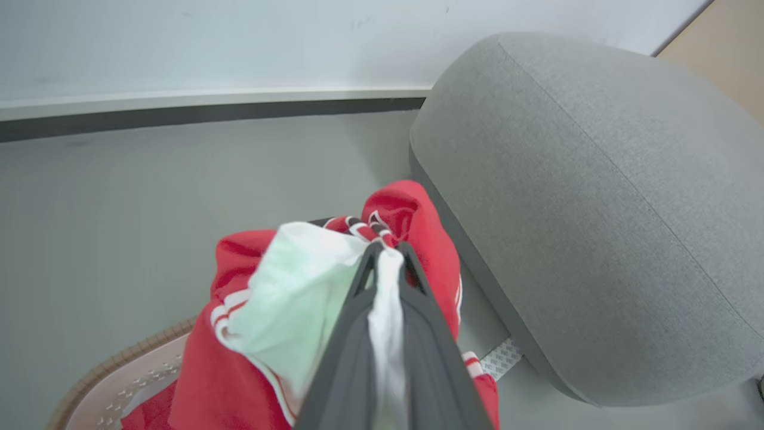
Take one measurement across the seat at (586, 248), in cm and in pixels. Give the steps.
Real size ≈ 52.3 cm
Edges: (586, 43), (586, 402)
Size in the image = 402 - 43 = 359 px
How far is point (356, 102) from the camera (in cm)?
69.8
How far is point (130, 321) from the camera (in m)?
0.360
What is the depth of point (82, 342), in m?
0.331
